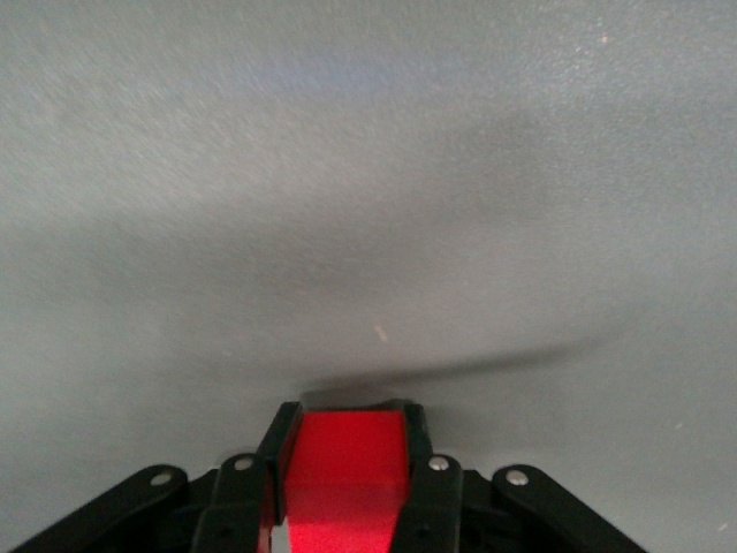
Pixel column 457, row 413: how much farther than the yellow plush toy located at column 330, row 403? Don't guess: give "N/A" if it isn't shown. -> N/A
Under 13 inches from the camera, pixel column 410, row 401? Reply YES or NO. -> YES.
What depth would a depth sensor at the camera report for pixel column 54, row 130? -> 5 inches.
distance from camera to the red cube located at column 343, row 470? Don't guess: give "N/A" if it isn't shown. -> 5 inches.
